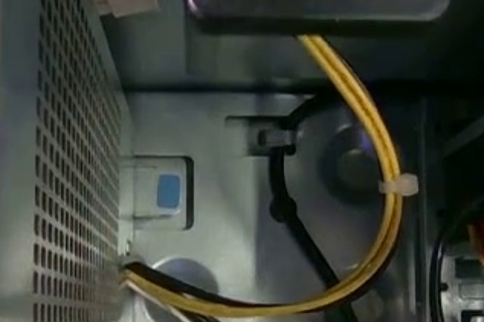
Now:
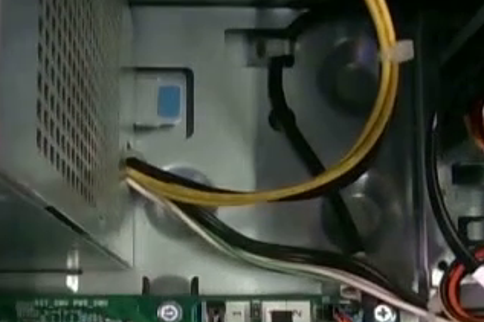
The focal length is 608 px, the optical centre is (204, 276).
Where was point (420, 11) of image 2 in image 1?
[423, 97]
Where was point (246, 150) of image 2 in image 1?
[247, 240]
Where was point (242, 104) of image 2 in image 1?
[242, 193]
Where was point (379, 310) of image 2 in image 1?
out of view
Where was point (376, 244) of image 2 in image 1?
out of view
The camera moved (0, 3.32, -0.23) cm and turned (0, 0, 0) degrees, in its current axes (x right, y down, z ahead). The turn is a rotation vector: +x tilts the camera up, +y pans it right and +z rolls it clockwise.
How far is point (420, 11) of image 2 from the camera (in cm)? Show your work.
Match in image 1: (423, 97)
Lens distortion: small
With the camera's turn undone = (423, 97) rotated by (0, 0, 0) degrees = (423, 97)
Parallax in y = 97 - 11 = 86 px
Pixels from centre = 97 - 276 = -179 px
Depth = (focal length × move down - pixels from centre × move ahead) / parallax = (608 × 3.32 - (-179) × (-0.23)) / 86 = (2018.56 - 41.17) / 86 = 1977.39 / 86 = 23.0 cm
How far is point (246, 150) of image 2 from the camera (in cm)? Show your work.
Match in image 1: (247, 240)
Lens distortion: small
With the camera's turn undone = (247, 240) rotated by (0, 0, 0) degrees = (247, 240)
Parallax in y = 240 - 150 = 90 px
Pixels from centre = 240 - 276 = -36 px
Depth = (focal length × move down - pixels from centre × move ahead) / parallax = (608 × 3.32 - (-36) × (-0.23)) / 90 = (2018.56 - 8.28) / 90 = 2010.28 / 90 = 22.3 cm
